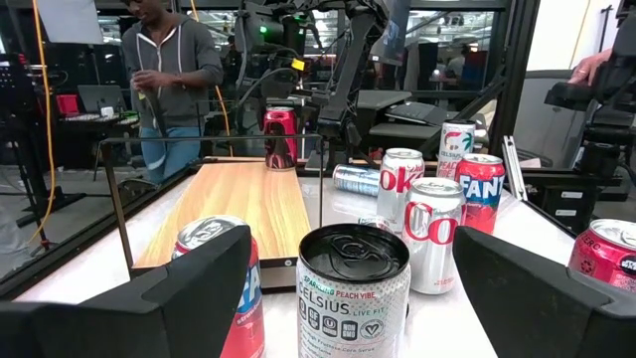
(1) Suppose the Diet Coke at 435,203 was accidentally set down in the red can at 603,253's spot. To return it, should it go right or left in this view?
A: right B: left
Solution: B
(2) If you rotated the image a full 360 degrees, which side of the Diet Coke at 435,203 would the red can at 603,253 be on, left or right?
A: right B: left
Solution: A
